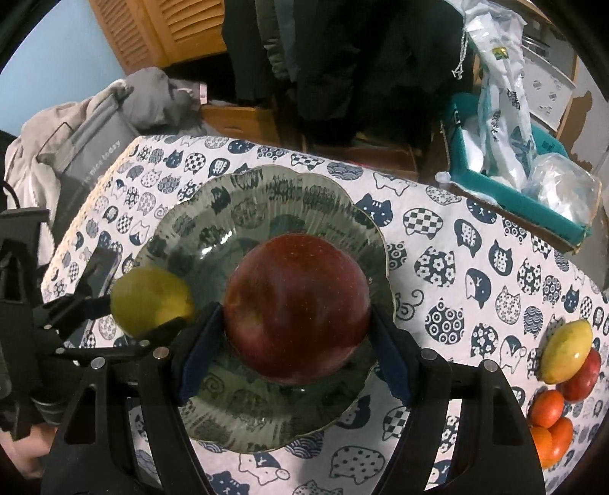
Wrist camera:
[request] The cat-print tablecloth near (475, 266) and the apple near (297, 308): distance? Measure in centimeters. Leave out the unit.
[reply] 18.8
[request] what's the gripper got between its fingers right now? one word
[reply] apple
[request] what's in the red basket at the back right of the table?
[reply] The basket there is teal, not red, and it has plastic bags in it.
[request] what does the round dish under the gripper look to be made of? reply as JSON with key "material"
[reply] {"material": "glass"}
